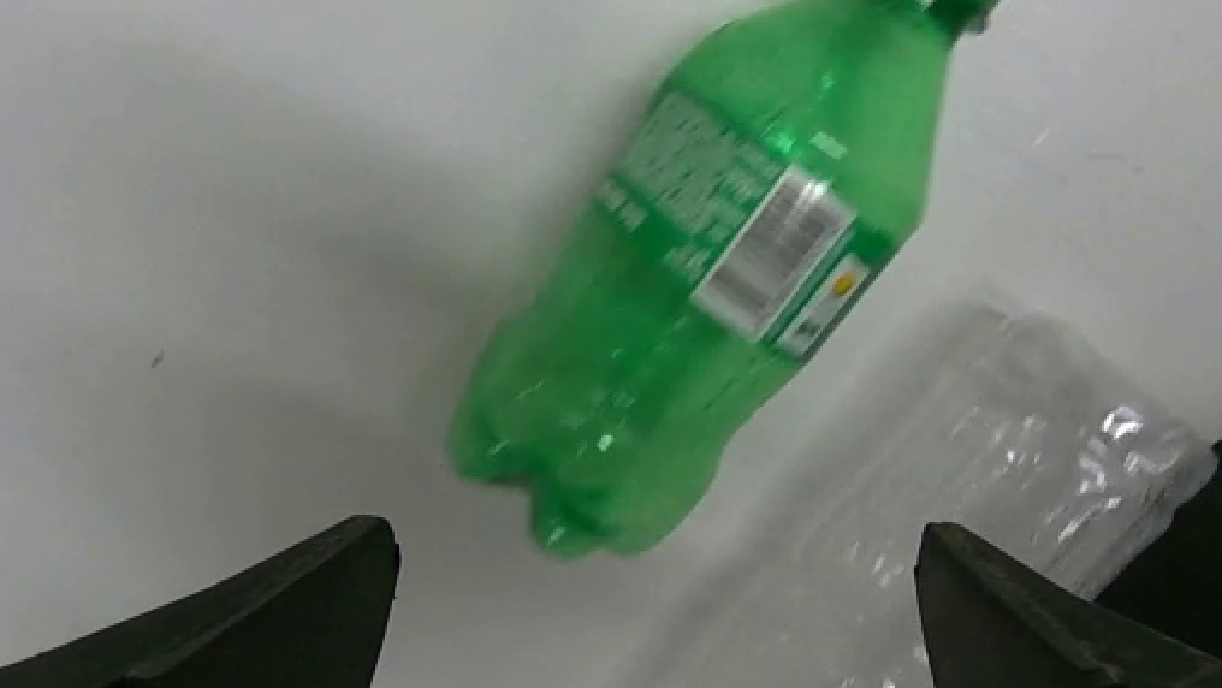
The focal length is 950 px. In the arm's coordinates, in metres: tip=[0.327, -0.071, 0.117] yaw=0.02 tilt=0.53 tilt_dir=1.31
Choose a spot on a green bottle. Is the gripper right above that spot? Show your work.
Green bottle: pixel (703, 282)
Spot straight below the gripper: (619, 420)
Error right in the picture ≈ 0.017 m
Error up in the picture ≈ 0.031 m
Picture right, in the arm's axes = (cos(yaw), sin(yaw)) = (cos(0.02), sin(0.02)) = (1.000, 0.020)
Picture up, in the arm's axes = (-sin(yaw), cos(yaw)) = (-0.020, 1.000)
Move = error right × picture right + error up × picture up = 0.017 × (1.000, 0.020) + 0.031 × (-0.020, 1.000) = (0.016, 0.031) m
Target = tip + move = (0.327, -0.071) + (0.016, 0.031) = (0.343, -0.040) m
Distance to move = √(0.016² + 0.031²) = 0.035 m
Lined up (within 0.02 m)? 0.035 ≥ 0.02, so no
